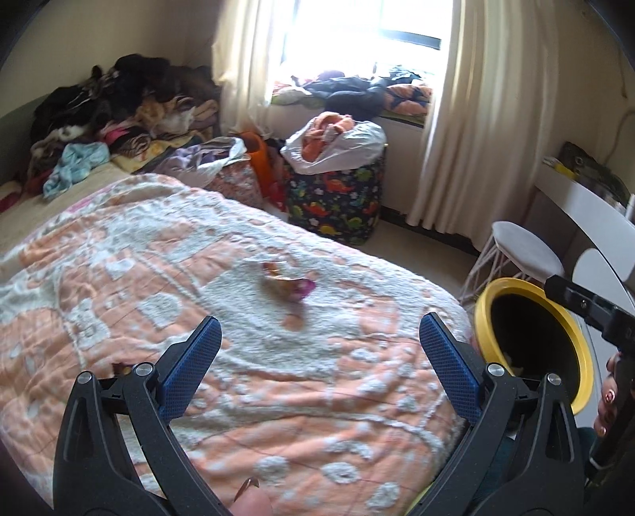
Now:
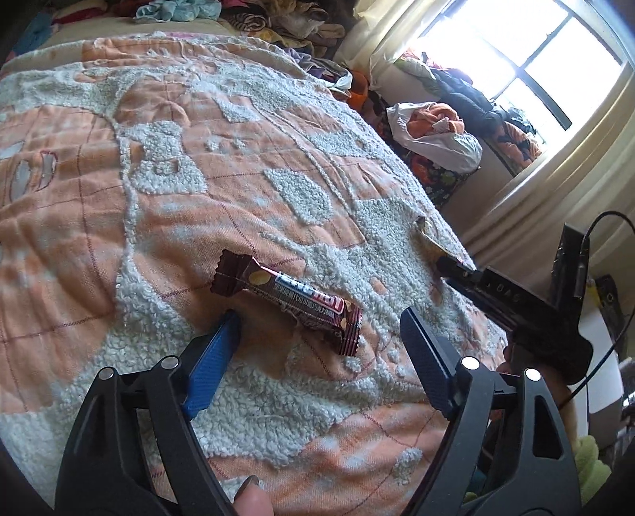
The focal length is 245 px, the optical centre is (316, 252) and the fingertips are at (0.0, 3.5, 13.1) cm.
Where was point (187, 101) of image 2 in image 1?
[91, 278]
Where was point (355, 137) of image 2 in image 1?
[205, 228]
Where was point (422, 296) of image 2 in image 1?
[270, 332]
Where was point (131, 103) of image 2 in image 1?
[64, 295]
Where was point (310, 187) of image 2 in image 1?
[165, 300]
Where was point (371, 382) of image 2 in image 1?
[218, 412]
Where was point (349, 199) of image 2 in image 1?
[194, 290]
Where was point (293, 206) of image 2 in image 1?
[154, 321]
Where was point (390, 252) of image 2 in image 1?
[234, 312]
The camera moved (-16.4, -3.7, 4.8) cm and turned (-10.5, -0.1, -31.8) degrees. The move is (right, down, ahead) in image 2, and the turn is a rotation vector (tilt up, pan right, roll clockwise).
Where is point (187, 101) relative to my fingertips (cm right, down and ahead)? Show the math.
Same point in image 1: (91, 278)
Lens distortion: too large to triangulate
Depth by eye ≈ 18.4 cm
Right of the camera ≈ -12.8 cm
Down from the camera ≈ -15.0 cm
Offset = (right, down, depth) - fingertips = (-12.8, -15.0, 18.4) - (0.0, 3.5, 13.1) = (-12.8, -18.5, 5.3) cm
If I closed now, would that point be between the fingertips? no
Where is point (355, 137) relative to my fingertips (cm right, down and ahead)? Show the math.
Same point in image 1: (205, 228)
Lens distortion: too large to triangulate
Depth by eye ≈ 29.8 cm
Right of the camera ≈ 5.1 cm
Down from the camera ≈ -15.4 cm
Offset = (right, down, depth) - fingertips = (5.1, -15.4, 29.8) - (0.0, 3.5, 13.1) = (5.1, -18.9, 16.7) cm
If I closed now, would that point be between the fingertips? no
